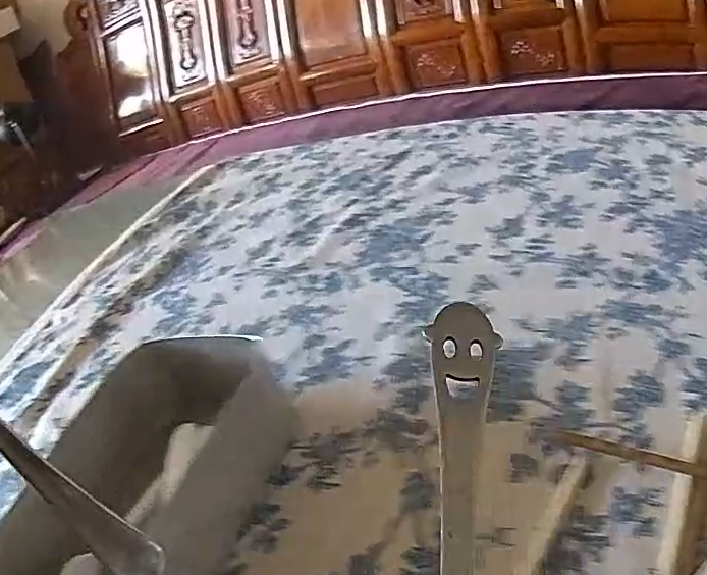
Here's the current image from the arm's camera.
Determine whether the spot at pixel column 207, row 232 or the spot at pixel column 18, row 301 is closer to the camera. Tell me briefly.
The spot at pixel column 207, row 232 is the nearer one.
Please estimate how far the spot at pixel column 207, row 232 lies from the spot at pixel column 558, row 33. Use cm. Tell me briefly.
Somewhere around 92.6 cm.
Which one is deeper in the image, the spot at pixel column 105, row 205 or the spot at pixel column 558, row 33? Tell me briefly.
That would be the spot at pixel column 558, row 33.
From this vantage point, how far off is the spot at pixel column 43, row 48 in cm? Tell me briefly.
I'd estimate 199.5 cm.
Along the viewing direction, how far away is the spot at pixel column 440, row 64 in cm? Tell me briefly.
Its depth is about 138.2 cm.
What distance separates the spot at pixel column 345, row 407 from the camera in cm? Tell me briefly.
About 36.1 cm from the camera.
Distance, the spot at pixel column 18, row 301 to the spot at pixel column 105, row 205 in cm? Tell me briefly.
I get 26.6 cm.
